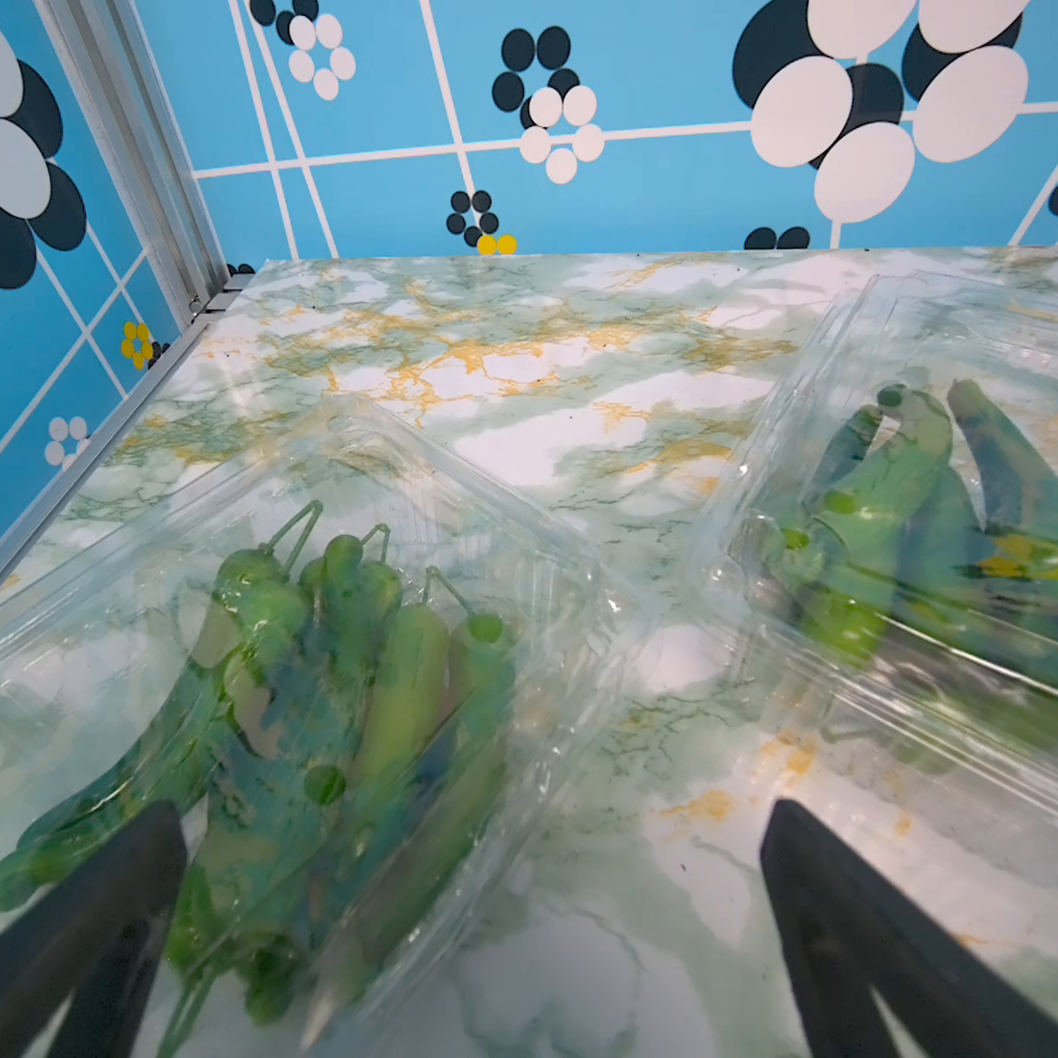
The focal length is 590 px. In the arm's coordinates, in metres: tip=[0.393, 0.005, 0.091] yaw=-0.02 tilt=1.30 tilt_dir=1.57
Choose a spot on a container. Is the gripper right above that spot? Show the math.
Container: pixel (11, 718)
Going straight down, the gripper lands at: (485, 967)
Error right in the picture ≈ -0.166 m
Error up in the picture ≈ 0.070 m
Picture right, in the arm's axes = (cos(yaw), sin(yaw)) = (cos(-0.02), sin(-0.02)) = (1.000, -0.020)
Picture up, in the arm's axes = (-sin(yaw), cos(yaw)) = (0.020, 1.000)
Move = error right × picture right + error up × picture up = -0.166 × (1.000, -0.020) + 0.070 × (0.020, 1.000) = (-0.165, 0.073) m
Goal = tip + move = (0.393, 0.005) + (-0.165, 0.073) = (0.228, 0.078) m
Length of the move = √((-0.165)² + 0.073²) = 0.180 m
Lined up (within 0.02 m)? 0.180 ≥ 0.02, so no
